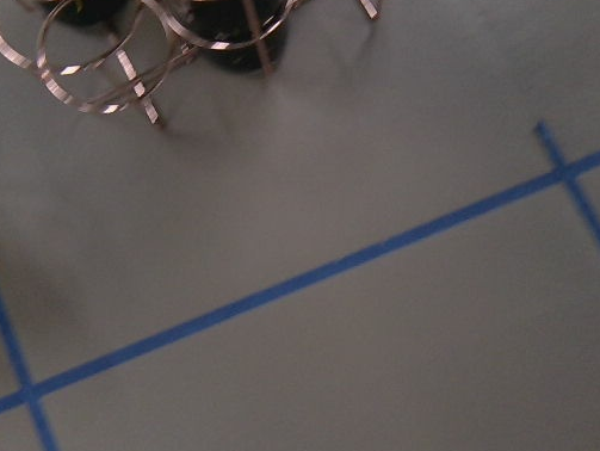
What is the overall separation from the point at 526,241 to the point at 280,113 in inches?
7.41

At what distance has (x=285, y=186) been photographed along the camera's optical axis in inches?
15.20

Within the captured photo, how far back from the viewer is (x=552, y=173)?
1.256 feet

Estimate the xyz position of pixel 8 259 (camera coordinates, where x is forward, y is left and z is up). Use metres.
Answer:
(0.383, 0.205, -0.024)

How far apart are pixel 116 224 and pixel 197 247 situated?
0.197 feet

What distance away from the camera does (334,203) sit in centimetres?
38.4

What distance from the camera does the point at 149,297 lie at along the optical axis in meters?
0.38

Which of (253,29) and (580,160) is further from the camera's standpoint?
(580,160)

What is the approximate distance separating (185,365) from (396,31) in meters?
0.28

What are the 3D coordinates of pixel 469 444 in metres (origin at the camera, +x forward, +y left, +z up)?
(0.359, -0.109, -0.141)

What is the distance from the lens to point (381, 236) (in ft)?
1.25

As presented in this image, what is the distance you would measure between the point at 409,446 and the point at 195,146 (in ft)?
0.82

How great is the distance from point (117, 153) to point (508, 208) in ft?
0.90

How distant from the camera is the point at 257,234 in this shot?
38.2cm

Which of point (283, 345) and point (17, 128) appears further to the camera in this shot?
point (17, 128)

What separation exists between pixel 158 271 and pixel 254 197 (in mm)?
84

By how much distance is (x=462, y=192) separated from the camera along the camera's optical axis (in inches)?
15.05

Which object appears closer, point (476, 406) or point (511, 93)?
point (476, 406)

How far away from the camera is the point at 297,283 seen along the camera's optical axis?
1.235 feet

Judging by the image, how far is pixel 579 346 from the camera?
1.202 feet

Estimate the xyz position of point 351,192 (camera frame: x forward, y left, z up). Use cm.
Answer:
(38.4, -3.5, 2.3)
